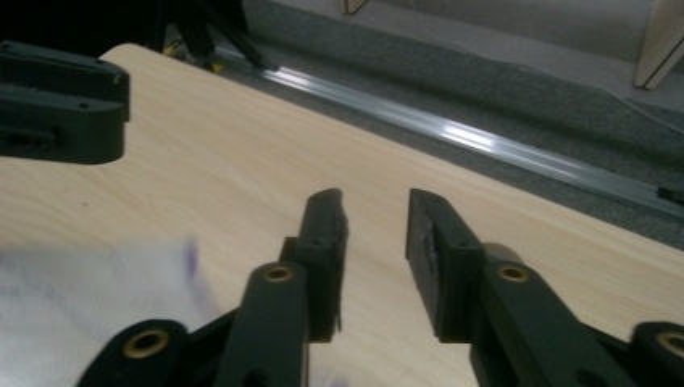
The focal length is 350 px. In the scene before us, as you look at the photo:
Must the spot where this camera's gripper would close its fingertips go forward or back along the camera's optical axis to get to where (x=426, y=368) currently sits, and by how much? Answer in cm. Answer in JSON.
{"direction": "forward", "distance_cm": 13.1}

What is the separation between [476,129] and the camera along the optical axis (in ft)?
3.749

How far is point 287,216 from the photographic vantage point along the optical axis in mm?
317

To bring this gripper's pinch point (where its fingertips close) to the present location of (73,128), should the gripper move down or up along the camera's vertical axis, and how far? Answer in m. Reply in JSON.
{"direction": "up", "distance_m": 0.029}

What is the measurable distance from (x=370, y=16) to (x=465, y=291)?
167.3 centimetres

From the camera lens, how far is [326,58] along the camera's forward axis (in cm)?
141.7

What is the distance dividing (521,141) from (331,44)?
2.757 ft

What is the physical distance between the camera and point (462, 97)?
4.094 ft

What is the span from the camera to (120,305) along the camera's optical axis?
0.283m

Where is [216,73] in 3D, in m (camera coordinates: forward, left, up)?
(1.443, 0.512, 0.496)

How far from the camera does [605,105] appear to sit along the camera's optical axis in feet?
3.868

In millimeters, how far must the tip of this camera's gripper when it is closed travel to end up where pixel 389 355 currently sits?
177

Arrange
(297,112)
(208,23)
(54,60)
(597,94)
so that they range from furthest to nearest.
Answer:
(208,23), (597,94), (297,112), (54,60)

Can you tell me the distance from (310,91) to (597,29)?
1177mm

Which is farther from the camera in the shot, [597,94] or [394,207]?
[597,94]

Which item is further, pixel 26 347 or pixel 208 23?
pixel 208 23

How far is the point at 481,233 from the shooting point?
0.967 ft

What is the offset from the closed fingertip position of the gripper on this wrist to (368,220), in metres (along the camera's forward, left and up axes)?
(0.197, -0.015, -0.017)

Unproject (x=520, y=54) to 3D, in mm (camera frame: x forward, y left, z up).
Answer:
(1346, -692, 539)

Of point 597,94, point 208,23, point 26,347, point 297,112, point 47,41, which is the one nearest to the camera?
point 26,347

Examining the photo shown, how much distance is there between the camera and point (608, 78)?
4.080ft

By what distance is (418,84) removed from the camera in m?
1.297

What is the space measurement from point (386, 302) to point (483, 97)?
45.56 inches

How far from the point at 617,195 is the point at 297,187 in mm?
1052

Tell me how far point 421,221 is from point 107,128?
118 mm

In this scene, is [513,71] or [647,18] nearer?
[513,71]

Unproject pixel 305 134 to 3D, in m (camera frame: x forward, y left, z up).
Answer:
(0.369, 0.037, 0.062)
